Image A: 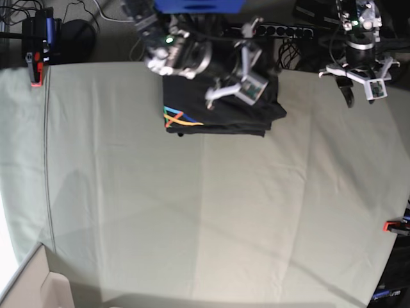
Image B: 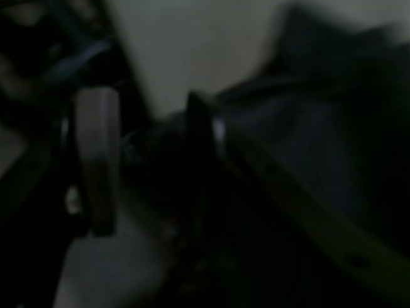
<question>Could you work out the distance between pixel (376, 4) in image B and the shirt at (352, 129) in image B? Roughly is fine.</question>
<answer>87 millimeters</answer>
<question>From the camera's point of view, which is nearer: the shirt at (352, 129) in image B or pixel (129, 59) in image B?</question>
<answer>the shirt at (352, 129) in image B</answer>
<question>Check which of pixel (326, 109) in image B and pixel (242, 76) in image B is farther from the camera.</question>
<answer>pixel (242, 76) in image B</answer>
